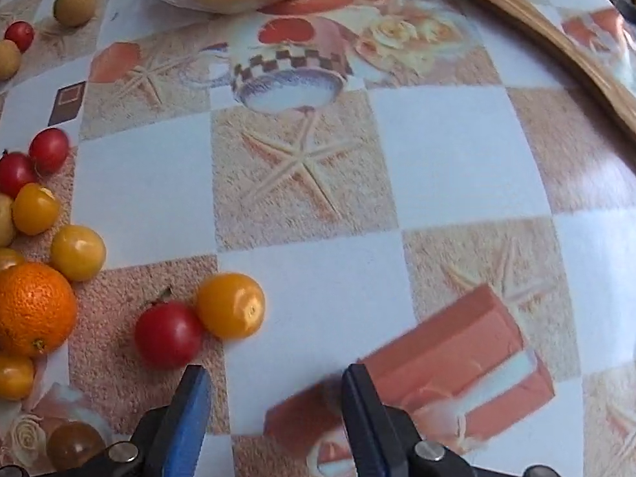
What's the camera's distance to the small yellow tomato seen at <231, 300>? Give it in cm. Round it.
about 12 centimeters
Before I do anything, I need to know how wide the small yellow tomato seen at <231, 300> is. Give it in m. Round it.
about 0.02 meters
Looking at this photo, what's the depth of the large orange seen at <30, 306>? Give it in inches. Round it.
about 5 inches
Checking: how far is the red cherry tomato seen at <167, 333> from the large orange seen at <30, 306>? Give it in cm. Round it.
about 5 centimeters
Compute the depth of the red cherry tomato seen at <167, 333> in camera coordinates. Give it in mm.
about 118 millimeters
